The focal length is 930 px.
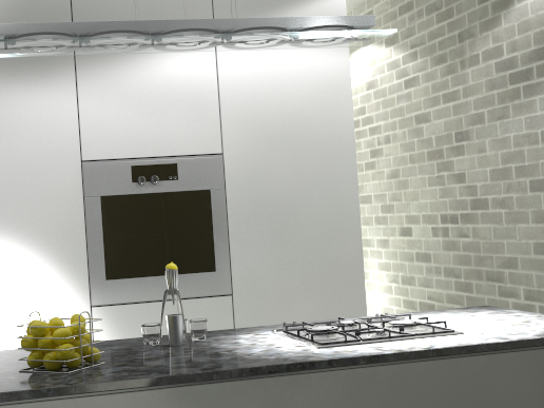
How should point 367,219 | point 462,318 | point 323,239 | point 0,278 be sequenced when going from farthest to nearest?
1. point 367,219
2. point 323,239
3. point 0,278
4. point 462,318

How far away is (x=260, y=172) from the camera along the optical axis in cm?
468

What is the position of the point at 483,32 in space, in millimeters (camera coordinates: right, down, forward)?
(1253, -1025, 5729)

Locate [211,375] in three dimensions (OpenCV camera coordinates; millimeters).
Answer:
(-172, 486, 2638)

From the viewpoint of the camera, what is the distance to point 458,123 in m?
6.09

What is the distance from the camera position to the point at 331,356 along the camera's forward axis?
2.78 meters

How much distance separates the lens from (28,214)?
14.2 feet

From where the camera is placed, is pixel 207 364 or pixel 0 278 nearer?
pixel 207 364

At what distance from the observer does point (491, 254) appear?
5.80 meters

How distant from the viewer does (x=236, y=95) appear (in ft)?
15.3

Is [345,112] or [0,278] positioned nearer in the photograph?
[0,278]

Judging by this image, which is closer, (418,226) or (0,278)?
(0,278)

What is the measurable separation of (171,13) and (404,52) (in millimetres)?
2608

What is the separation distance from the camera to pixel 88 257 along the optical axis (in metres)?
4.43

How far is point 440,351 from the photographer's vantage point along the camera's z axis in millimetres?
2847

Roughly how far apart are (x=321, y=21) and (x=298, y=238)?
1.53 metres

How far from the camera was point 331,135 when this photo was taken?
4.80 metres

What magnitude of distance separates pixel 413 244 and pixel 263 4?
8.75 feet

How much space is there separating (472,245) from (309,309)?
1680 mm

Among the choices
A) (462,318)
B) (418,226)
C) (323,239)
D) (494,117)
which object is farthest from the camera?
(418,226)

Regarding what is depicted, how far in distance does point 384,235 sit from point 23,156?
3.60m

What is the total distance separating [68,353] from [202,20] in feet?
4.25

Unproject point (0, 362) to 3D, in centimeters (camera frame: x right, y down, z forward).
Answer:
(-90, 52, 303)
